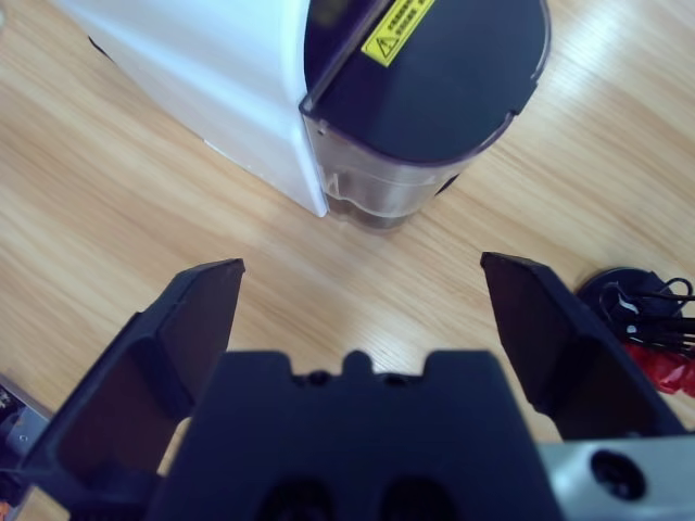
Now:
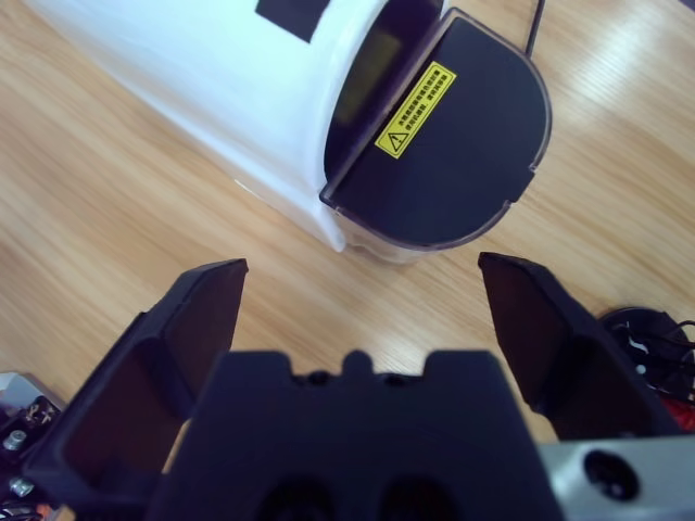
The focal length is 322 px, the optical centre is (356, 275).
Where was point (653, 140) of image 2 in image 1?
[636, 102]
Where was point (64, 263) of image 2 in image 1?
[18, 236]
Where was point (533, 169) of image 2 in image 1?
[535, 80]
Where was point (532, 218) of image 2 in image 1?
[520, 180]
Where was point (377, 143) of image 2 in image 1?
[364, 49]
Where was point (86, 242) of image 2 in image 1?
[41, 212]
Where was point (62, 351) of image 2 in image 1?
[17, 332]
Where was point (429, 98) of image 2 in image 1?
[420, 2]
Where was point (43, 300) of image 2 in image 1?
out of view
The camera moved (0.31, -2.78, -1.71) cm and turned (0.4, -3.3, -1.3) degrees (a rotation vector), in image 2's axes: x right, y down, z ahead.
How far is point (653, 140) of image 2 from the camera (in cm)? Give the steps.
Match in image 1: (636, 102)
Lens distortion: too large to triangulate
Estimated depth ≈ 30.4 cm
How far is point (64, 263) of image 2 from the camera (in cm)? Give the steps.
Match in image 1: (18, 236)
Lens distortion: too large to triangulate
Estimated depth ≈ 31.2 cm
